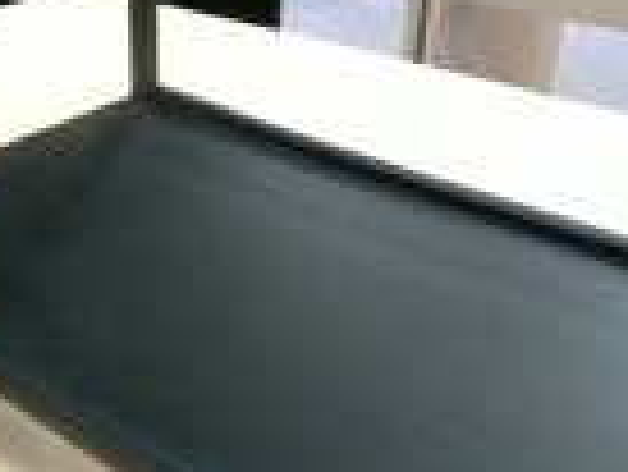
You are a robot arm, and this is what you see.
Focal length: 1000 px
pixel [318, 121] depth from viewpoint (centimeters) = 51.0
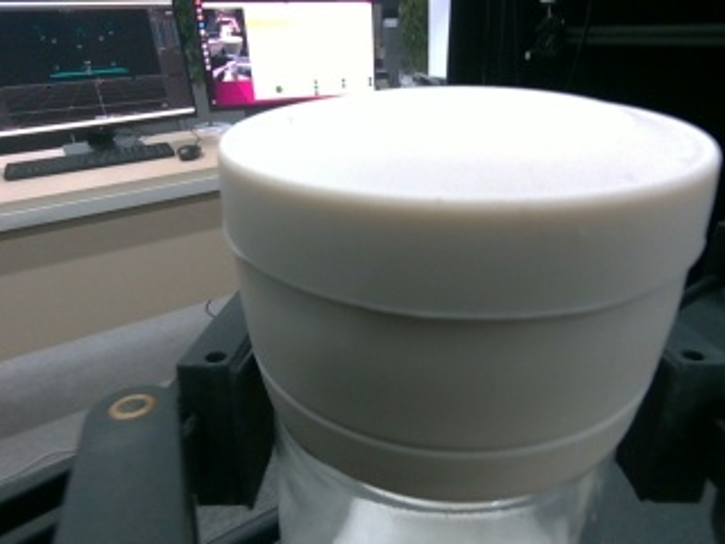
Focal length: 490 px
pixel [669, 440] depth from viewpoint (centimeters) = 7.2
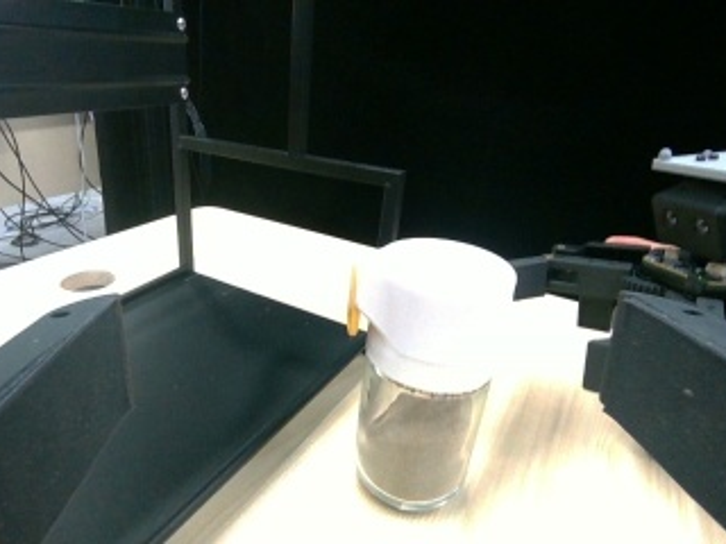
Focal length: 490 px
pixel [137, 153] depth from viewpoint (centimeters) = 141.8
